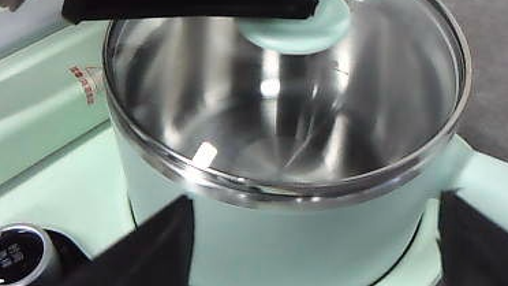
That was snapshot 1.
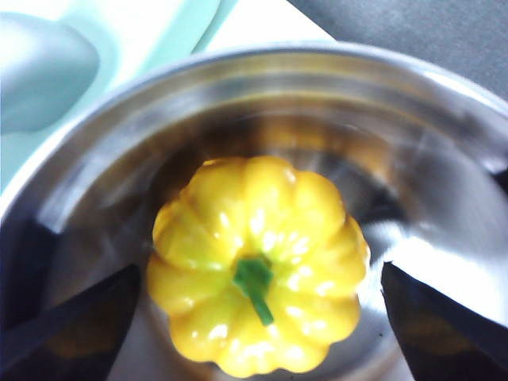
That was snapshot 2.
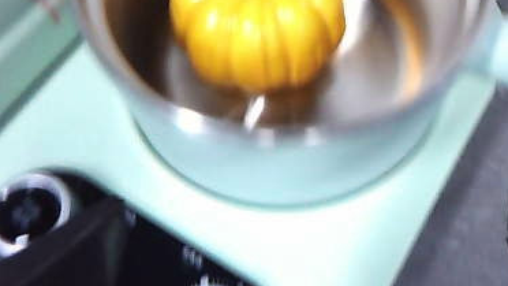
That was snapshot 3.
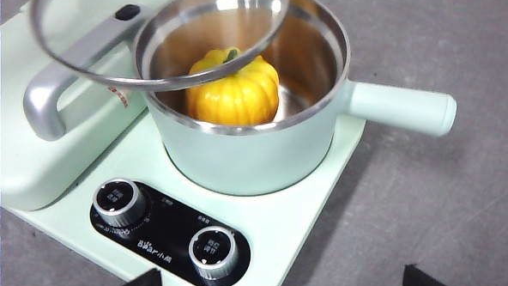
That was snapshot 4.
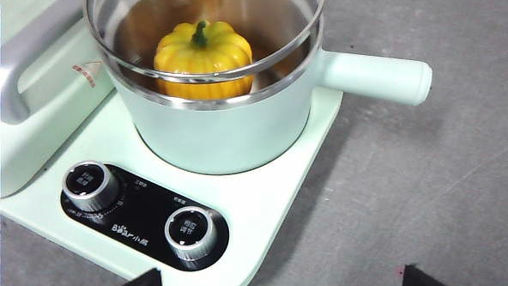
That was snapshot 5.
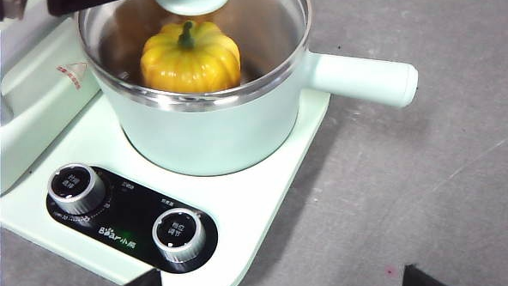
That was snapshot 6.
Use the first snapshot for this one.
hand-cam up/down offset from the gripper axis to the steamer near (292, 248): Down: 8.0 centimetres
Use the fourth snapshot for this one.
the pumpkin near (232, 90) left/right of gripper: Left
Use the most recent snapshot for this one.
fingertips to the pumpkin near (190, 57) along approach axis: 21.3 centimetres
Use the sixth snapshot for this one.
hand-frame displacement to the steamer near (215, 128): Left: 4.4 centimetres, up: 1.5 centimetres, forward: 14.9 centimetres
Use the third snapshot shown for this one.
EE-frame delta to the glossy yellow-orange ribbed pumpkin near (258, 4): Left: 2.4 centimetres, up: 0.3 centimetres, forward: 14.5 centimetres
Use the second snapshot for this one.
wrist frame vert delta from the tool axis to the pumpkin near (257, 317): Down: 0.8 centimetres
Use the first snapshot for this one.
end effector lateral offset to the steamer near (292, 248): Left: 0.9 centimetres
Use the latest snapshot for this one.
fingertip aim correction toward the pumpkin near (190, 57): Left: 7.1 centimetres, up: 5.6 centimetres
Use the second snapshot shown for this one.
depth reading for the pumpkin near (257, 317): 11.5 centimetres
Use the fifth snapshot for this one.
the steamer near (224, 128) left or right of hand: Left
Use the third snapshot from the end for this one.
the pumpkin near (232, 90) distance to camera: 31.2 centimetres
